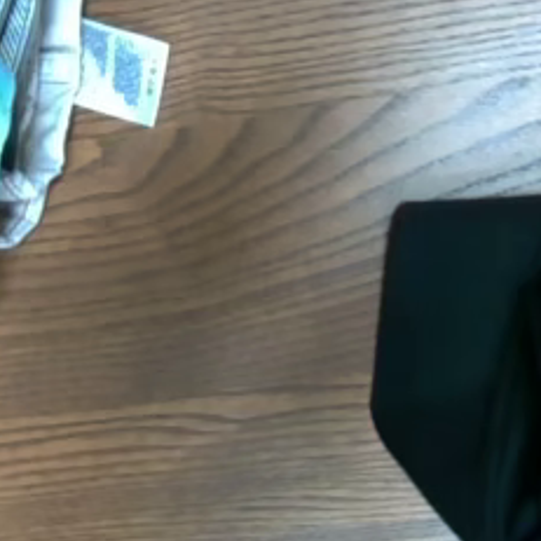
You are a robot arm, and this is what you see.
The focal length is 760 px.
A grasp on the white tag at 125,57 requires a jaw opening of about 1.4 in.
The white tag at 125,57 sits 12.7 in from the camera.
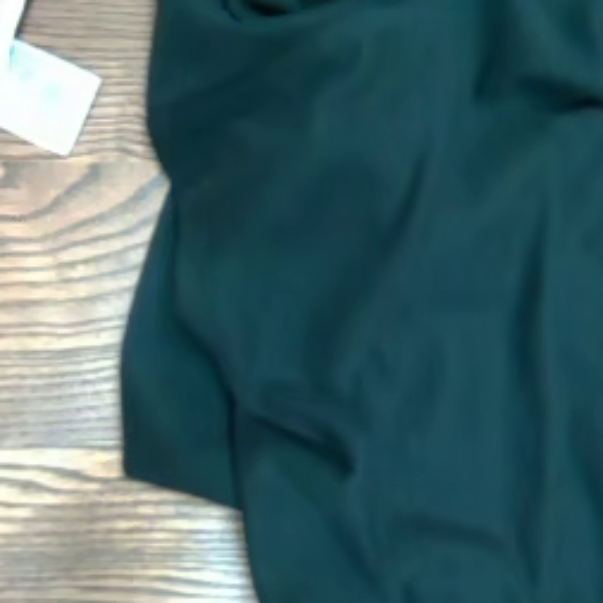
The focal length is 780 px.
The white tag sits 12.8 in from the camera.
